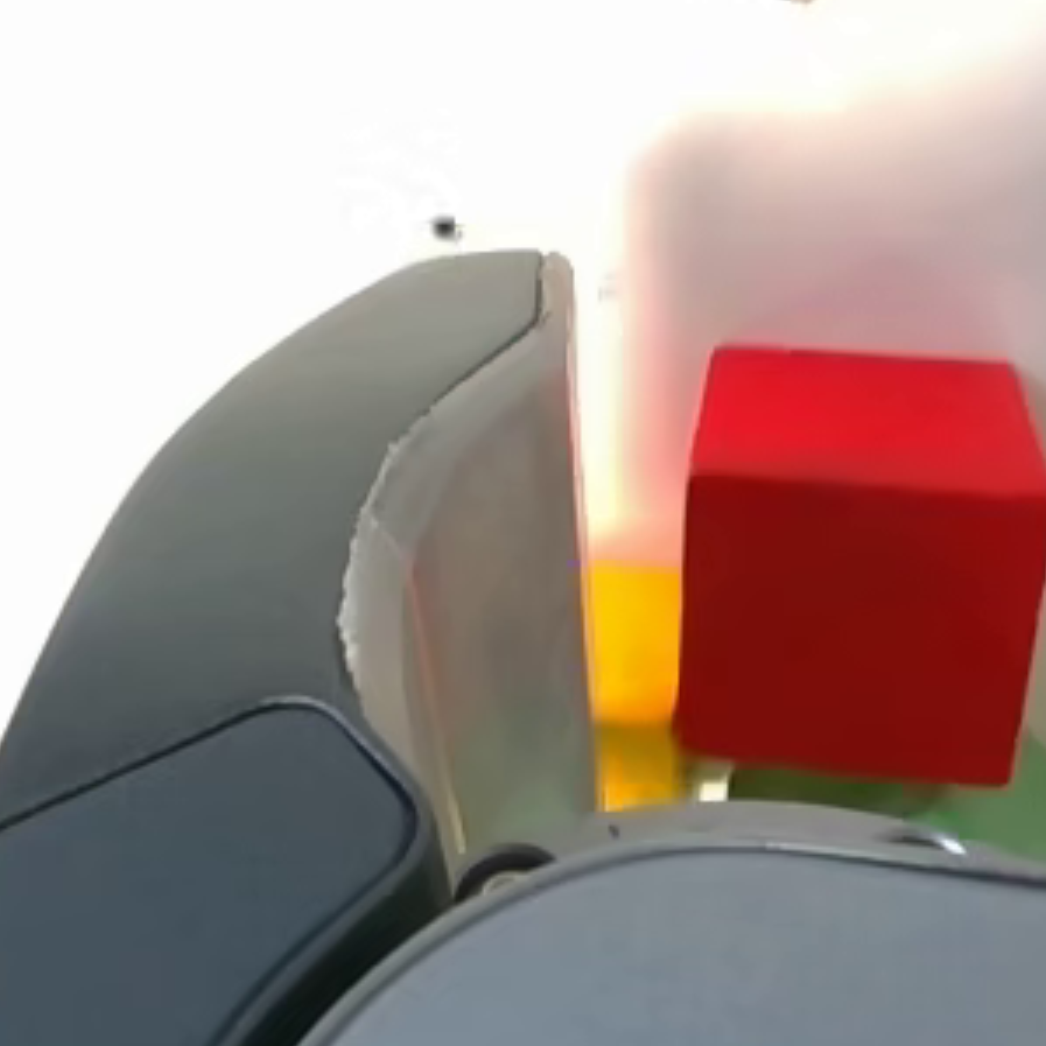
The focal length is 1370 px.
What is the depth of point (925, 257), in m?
0.178
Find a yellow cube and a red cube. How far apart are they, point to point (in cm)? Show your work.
Yellow cube: at (631, 645), depth ≈ 19.5 cm
Red cube: at (865, 557), depth ≈ 15.4 cm
Difference in the image plane ≈ 3.0 cm
Depth difference = 19.5 - 15.4 = 4.1 cm
Total distance = √(difference in the image plane² + depth difference²) = √(3.0² + 4.1²) = 5.1 cm
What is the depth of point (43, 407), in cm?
21.5
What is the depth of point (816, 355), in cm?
18.5
